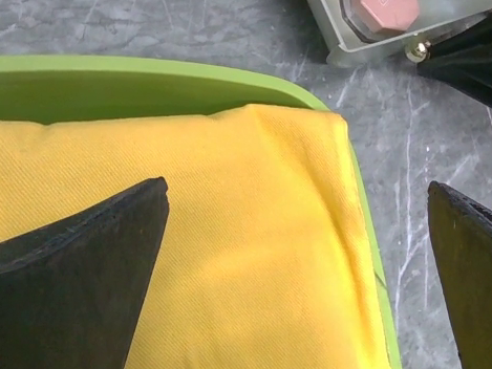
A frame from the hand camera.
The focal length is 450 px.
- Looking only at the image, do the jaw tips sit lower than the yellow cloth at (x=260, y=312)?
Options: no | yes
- no
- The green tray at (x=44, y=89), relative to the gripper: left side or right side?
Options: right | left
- left
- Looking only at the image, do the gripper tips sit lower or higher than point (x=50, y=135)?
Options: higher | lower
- lower
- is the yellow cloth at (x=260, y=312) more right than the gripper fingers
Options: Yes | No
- No
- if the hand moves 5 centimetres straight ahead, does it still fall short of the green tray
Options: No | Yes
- Yes
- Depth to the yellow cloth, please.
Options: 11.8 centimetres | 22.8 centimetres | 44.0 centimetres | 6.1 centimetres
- 22.8 centimetres
